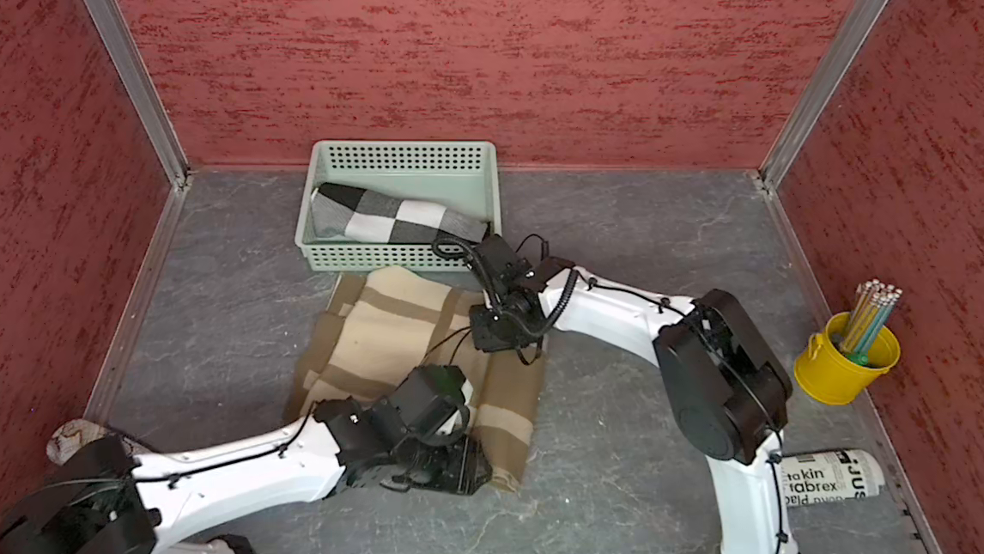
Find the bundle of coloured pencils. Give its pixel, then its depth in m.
(877, 299), 0.841 m
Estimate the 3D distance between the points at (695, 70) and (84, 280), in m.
1.06
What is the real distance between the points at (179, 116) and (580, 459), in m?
0.93
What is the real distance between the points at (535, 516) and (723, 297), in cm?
43.5
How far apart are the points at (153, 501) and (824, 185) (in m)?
1.15
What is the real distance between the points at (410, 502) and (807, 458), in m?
0.54
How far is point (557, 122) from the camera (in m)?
1.18
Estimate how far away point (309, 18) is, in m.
1.00
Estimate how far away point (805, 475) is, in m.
0.83
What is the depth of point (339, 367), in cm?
95.1
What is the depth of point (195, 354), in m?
0.97
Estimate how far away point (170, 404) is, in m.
0.93
